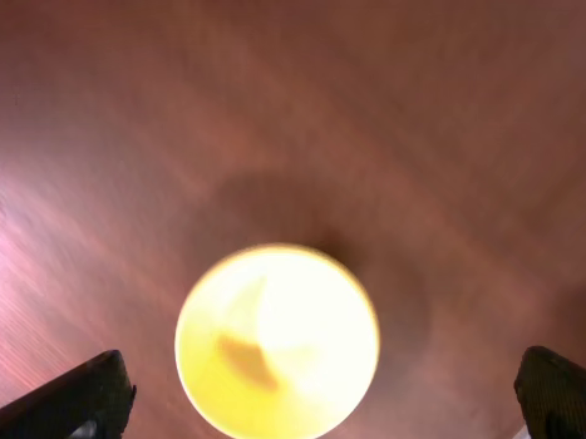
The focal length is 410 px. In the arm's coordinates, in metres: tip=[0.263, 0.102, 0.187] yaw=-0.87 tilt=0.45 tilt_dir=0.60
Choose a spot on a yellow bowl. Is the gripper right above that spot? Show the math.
Yellow bowl: pixel (279, 339)
Spot straight below the gripper: (315, 276)
Gap right in the image ≈ -0.024 m
Gap up in the image ≈ -0.047 m
Image right, in the arm's axes = (cos(yaw), sin(yaw)) = (cos(-0.87), sin(-0.87)) = (0.645, -0.764)
Image up, in the arm's axes = (-sin(yaw), cos(yaw)) = (0.764, 0.645)
Move = gap right * image right + gap up * image up = -0.024 * (0.645, -0.764) + (-0.047) * (0.764, 0.645) = (-0.051, -0.012) m
New position = tip + move = (0.263, 0.102) + (-0.051, -0.012) = (0.212, 0.090) m
Distance to move = sqrt((-0.051)^2 + (-0.012)^2) = 0.052 m
Lined up (within 0.02 m)? 0.052 >= 0.02, so no
